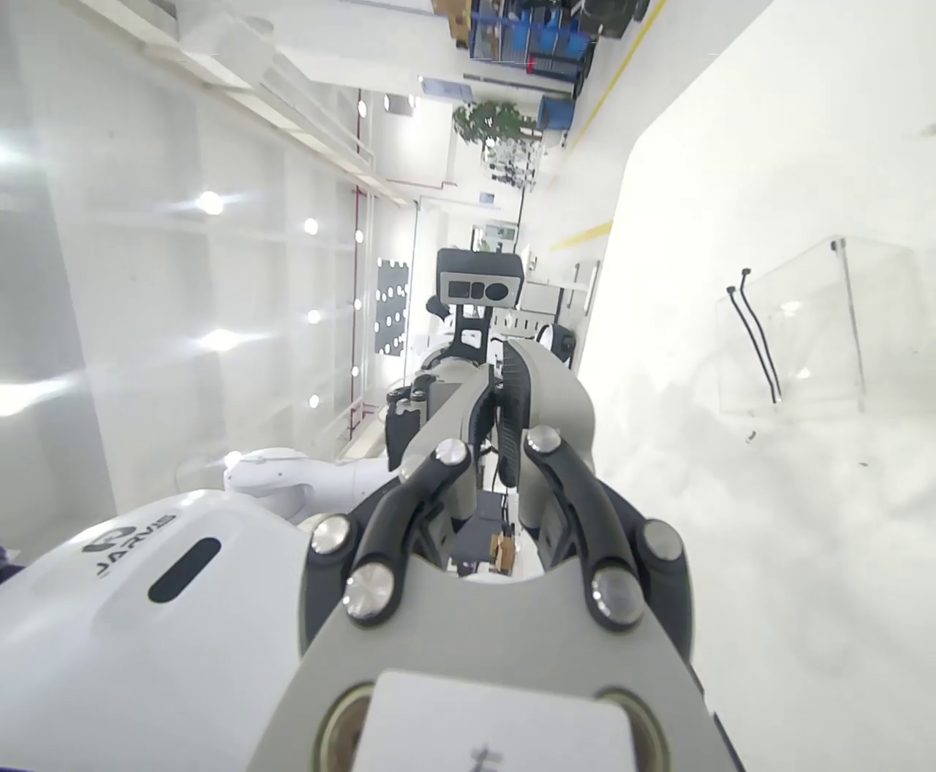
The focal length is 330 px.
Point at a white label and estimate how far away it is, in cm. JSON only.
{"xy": [424, 722], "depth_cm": 4.3}
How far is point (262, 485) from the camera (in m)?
0.482
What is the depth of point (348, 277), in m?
6.656
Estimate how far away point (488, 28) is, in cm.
375.8
